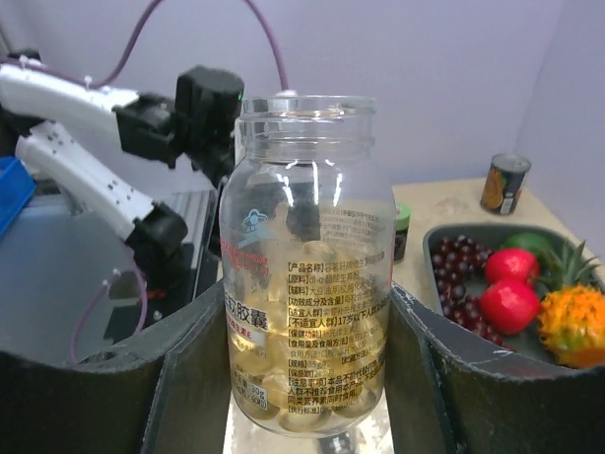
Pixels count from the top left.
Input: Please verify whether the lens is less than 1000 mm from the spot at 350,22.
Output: yes
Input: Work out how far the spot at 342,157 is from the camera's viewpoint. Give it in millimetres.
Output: 94 mm
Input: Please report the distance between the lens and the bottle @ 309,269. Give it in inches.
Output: 3.7 in
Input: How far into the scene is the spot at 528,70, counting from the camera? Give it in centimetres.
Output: 81.3 cm
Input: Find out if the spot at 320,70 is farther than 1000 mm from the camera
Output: no
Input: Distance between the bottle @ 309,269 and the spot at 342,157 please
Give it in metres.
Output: 0.028 m
